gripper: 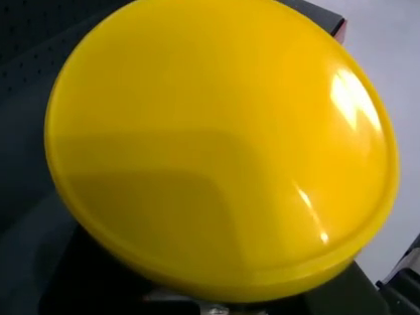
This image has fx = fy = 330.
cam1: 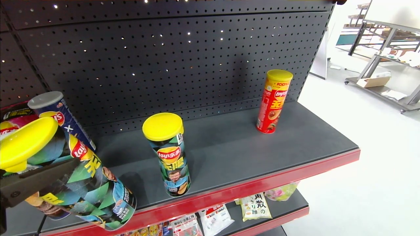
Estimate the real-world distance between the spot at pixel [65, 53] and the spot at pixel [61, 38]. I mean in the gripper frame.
23 mm
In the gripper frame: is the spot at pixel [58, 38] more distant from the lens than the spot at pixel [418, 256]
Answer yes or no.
No
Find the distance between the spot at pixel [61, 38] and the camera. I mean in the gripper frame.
437 mm
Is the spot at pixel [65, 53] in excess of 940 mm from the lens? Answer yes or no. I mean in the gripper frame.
No
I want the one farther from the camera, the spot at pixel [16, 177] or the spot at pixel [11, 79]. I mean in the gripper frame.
The spot at pixel [11, 79]
